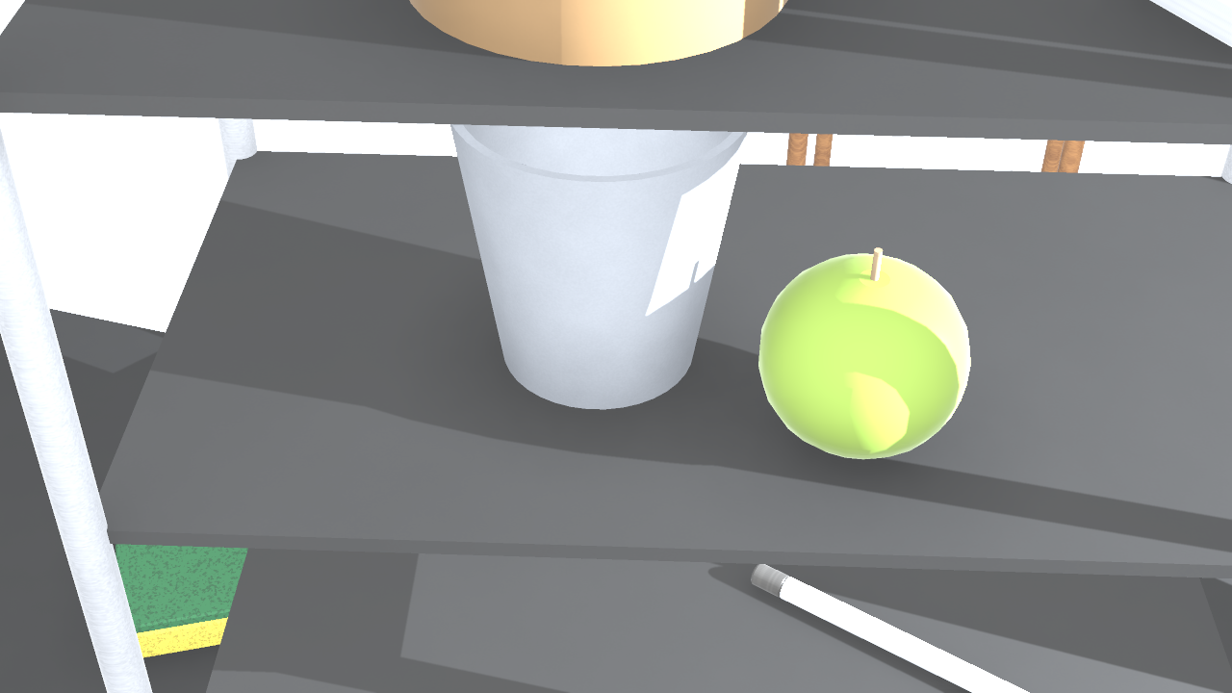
(1) How far does the camera sit from the spot at (213, 550)? [centimetres] Round it.
Solution: It's 83 cm away.
(2) How much extra depth does the spot at (19, 174) have over the spot at (190, 557)? [centimetres] Round it.
Solution: 190 cm, approximately.
(3) Tell me the distance between the camera and the cup at (598, 251). [centimetres] Round it.
Solution: Maybe 45 cm.
(4) How distant is the spot at (190, 557) from the cup at (598, 251)? [centimetres] Round it.
Solution: About 45 cm, straight-line.
(5) I'm trying to figure out how much farther back the spot at (352, 135) is than the spot at (974, 129). Any idea? [centimetres] Round it.
Solution: About 247 cm further away.
